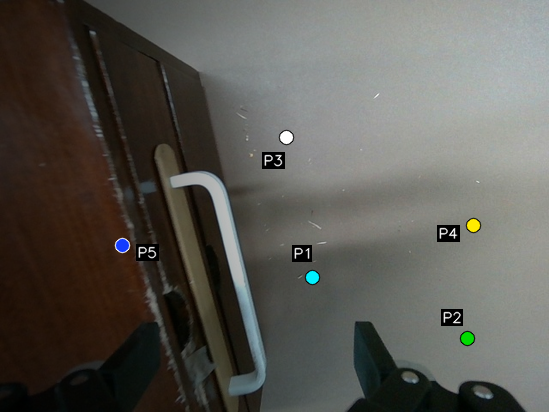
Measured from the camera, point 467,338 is 40.1 cm away.
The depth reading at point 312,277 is 38.9 cm.
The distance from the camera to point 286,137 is 35.4 cm.
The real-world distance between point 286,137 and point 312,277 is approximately 16.3 cm.
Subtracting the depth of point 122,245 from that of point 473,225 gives 20.2 cm.
